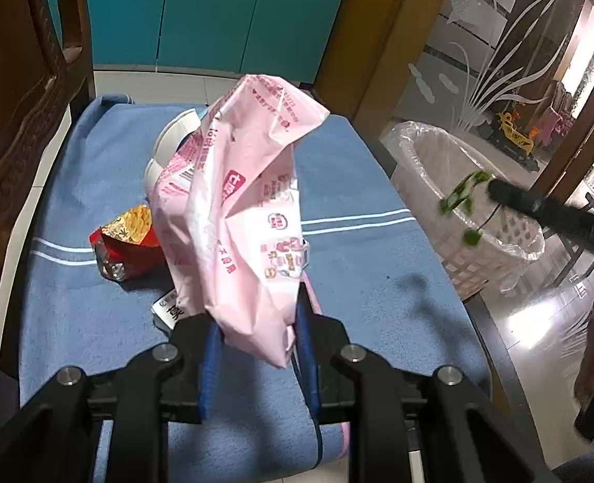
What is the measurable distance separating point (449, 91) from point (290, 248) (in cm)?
99.0

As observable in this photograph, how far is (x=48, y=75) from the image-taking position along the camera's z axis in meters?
0.19

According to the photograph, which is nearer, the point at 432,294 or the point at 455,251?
the point at 432,294

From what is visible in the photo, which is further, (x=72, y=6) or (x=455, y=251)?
(x=455, y=251)

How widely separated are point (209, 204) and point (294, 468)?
19.1 cm

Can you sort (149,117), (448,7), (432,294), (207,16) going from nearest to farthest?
(432,294) < (149,117) < (448,7) < (207,16)

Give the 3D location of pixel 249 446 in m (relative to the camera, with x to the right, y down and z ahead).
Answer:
(-0.026, 0.132, 0.174)

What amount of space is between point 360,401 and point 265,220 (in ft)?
0.24

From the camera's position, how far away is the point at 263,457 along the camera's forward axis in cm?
17.3

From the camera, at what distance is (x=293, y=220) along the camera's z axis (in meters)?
0.12

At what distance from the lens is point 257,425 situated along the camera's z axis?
7.23 inches

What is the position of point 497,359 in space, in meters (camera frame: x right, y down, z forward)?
(0.637, 0.375, 0.811)

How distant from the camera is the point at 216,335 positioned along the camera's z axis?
0.09 m

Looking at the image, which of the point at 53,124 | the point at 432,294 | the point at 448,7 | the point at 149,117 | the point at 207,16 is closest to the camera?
the point at 53,124

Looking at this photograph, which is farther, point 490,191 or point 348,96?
point 348,96

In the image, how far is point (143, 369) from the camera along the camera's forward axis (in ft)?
0.23

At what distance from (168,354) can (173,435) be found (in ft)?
0.43

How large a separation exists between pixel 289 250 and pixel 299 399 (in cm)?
13.6

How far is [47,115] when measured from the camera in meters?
0.19

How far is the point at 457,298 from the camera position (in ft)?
1.02

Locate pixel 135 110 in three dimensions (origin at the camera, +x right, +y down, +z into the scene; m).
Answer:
(-0.209, -0.170, 0.356)

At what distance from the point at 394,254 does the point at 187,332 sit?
270 millimetres

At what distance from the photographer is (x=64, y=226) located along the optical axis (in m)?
0.22
